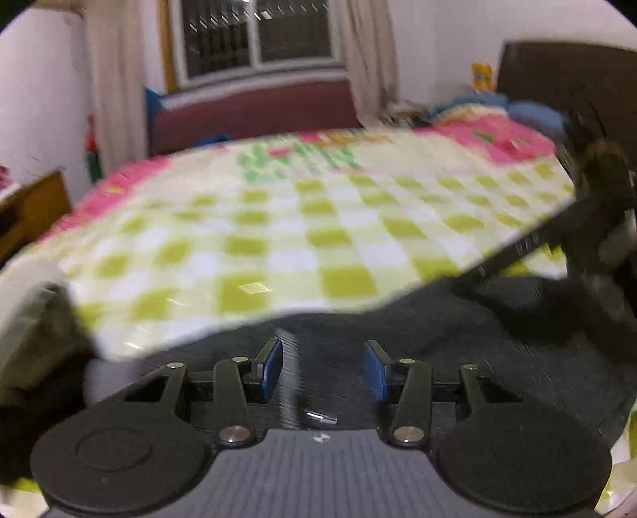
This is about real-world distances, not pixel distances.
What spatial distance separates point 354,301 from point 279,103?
80.62 inches

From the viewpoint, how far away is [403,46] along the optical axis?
178.4 centimetres

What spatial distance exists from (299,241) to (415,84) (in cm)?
229.9

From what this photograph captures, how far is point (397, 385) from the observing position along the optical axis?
0.321 feet

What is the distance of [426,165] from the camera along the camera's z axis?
0.715m

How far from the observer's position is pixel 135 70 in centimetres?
152.7

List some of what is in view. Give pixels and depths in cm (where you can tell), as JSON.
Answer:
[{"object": "dark headboard", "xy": [565, 79]}, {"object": "green-and-white checked bed cover", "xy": [318, 238], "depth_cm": 40.5}, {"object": "window", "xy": [255, 36]}]

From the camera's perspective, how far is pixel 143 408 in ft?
0.201

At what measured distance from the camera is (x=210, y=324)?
267mm

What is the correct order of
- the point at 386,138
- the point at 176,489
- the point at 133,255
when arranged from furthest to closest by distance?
the point at 386,138 > the point at 133,255 > the point at 176,489

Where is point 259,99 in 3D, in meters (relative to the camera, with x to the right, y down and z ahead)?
(-0.451, -1.276, 1.846)

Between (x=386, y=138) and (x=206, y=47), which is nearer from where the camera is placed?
(x=386, y=138)

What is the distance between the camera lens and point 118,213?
522mm

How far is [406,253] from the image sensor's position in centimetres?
36.0

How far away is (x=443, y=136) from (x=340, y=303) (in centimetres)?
96.0

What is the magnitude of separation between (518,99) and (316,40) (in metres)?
1.692

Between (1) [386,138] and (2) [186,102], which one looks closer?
(1) [386,138]

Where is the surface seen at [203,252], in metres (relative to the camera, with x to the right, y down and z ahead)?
(-0.157, -0.033, 0.372)
